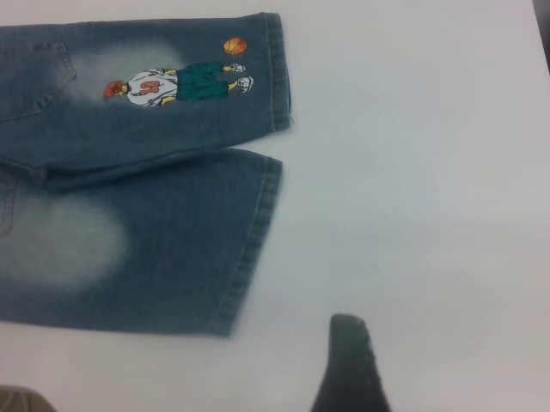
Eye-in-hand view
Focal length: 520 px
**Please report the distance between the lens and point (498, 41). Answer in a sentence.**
Point (498, 41) has a depth from the camera of 584 mm.

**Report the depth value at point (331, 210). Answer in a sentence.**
From where the picture was taken, point (331, 210) is about 487 mm away.

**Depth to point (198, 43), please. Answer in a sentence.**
From the viewpoint of this photo, point (198, 43) is 640 mm away.

